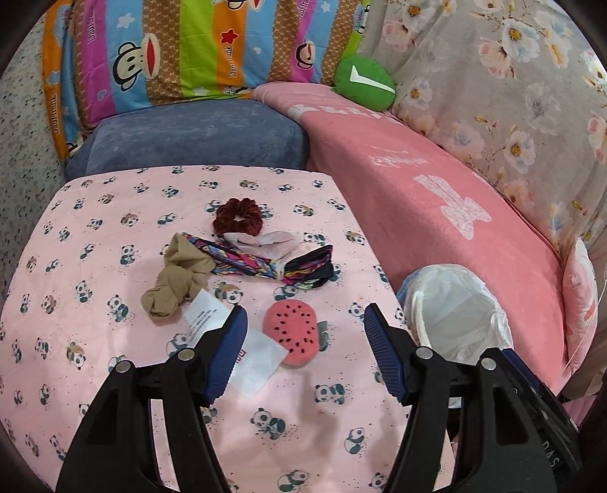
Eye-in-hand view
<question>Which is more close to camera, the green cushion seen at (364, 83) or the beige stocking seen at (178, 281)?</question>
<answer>The beige stocking</answer>
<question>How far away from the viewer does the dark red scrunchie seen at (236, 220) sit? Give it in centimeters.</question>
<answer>31.8 cm</answer>
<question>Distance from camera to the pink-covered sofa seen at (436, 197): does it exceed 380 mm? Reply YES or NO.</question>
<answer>YES</answer>
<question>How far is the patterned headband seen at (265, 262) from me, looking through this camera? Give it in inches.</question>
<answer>11.4 in</answer>
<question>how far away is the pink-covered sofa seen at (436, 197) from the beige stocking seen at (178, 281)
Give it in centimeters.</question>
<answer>55.8 cm</answer>
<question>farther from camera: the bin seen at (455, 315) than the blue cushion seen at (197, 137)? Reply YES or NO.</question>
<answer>NO</answer>
